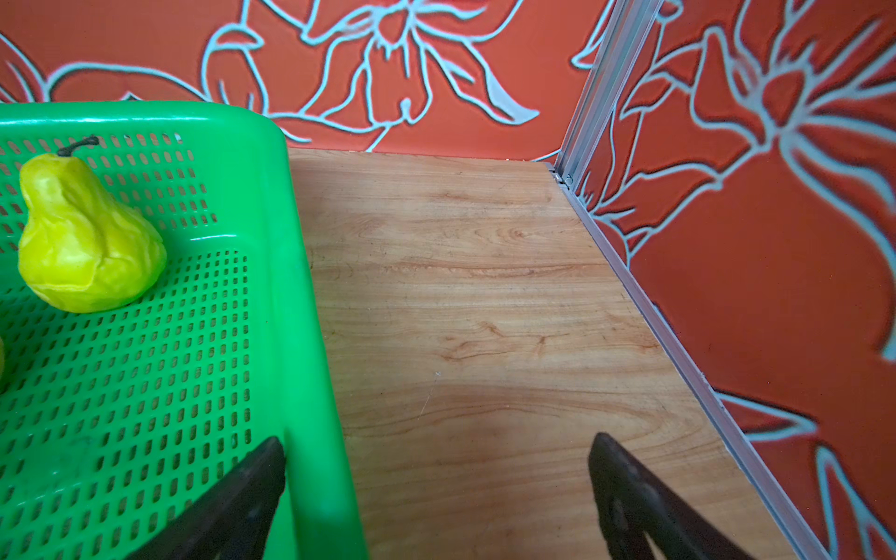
<question>In the tool frame, where vertically is the bright yellow pear at pixel (91, 251) compared with the gripper's line of pointing?</question>
<answer>0.019m up</answer>
<question>Relative to my fingertips, how far to the side is the green perforated basket at pixel (144, 393)?
1: 0.169m right
2: 0.169m left</question>
<answer>2: 0.169m left</answer>
<question>Along the approach vector, what's the offset from the TCP to the bright yellow pear at pixel (91, 251)?
1: 0.055m
2: 0.099m
3: 0.030m</question>
<answer>2: 0.099m</answer>
<question>how far forward along the gripper's pointing direction is the green perforated basket at pixel (144, 393) relative to the finger tips
1: 0.107m
2: 0.042m
3: 0.068m
4: 0.027m</question>
<answer>3: 0.068m</answer>
<question>Looking at the gripper, is the bright yellow pear at pixel (91, 251) off to its left or its right?
1: left
2: right</question>
<answer>1: left</answer>
